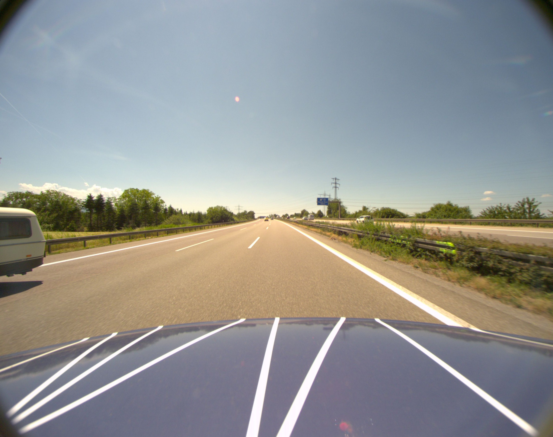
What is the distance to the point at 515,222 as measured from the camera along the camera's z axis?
61.9 feet

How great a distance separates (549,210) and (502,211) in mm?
3617

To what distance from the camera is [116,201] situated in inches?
2095

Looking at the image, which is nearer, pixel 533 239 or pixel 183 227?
pixel 533 239

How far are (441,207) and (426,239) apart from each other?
34.5 m

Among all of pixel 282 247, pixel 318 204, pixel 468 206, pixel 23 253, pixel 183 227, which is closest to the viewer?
pixel 23 253

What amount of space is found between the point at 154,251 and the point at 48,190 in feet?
313

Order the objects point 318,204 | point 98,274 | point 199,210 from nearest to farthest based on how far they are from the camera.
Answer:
point 98,274 → point 318,204 → point 199,210

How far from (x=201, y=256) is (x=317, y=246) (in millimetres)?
5965

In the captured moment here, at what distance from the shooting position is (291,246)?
10774 mm

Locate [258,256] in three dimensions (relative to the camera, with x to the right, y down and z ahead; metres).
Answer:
(-0.84, 1.55, 8.41)

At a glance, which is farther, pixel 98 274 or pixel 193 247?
pixel 193 247

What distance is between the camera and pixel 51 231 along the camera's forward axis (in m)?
5.74

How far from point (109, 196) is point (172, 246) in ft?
159

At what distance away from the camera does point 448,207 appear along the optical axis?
31.4 metres

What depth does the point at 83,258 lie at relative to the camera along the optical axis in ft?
32.0

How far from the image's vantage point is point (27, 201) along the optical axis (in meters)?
52.6

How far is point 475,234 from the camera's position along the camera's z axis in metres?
14.2

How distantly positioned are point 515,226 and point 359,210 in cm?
4361

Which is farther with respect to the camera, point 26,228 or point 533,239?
point 533,239

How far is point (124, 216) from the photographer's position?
157 feet

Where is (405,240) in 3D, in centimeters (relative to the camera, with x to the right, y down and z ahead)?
(478, 73, 723)

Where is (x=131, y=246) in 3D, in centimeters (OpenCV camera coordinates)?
(-1009, 182, 1340)
